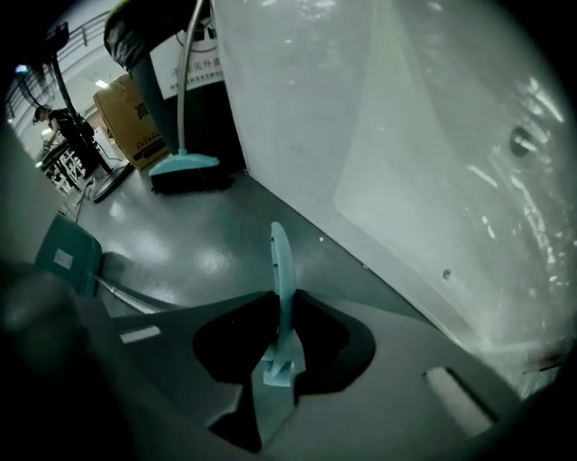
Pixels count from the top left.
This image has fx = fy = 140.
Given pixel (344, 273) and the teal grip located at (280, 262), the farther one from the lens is pixel (344, 273).
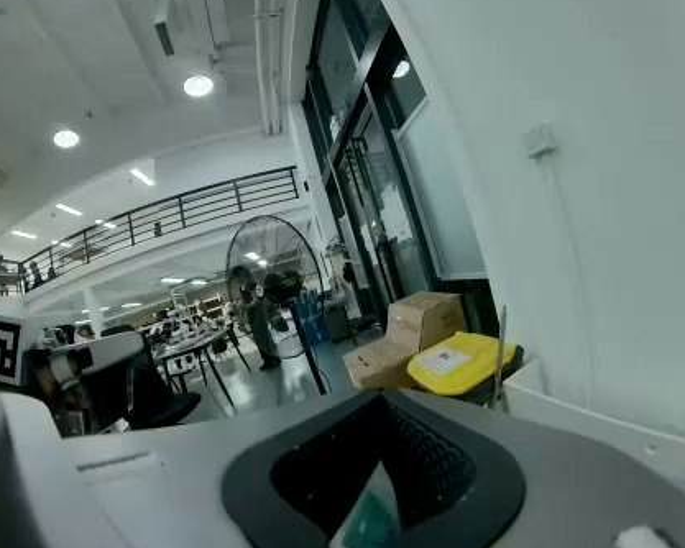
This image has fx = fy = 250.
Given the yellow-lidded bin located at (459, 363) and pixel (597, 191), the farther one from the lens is the yellow-lidded bin located at (459, 363).
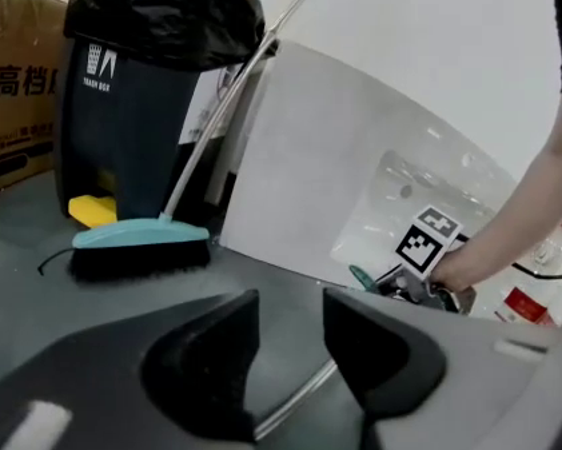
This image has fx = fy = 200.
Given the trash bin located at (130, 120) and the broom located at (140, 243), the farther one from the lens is the broom.
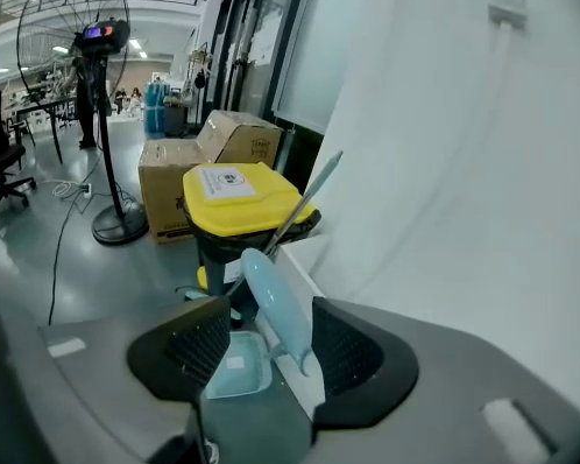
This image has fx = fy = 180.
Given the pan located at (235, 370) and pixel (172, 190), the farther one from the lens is pixel (172, 190).
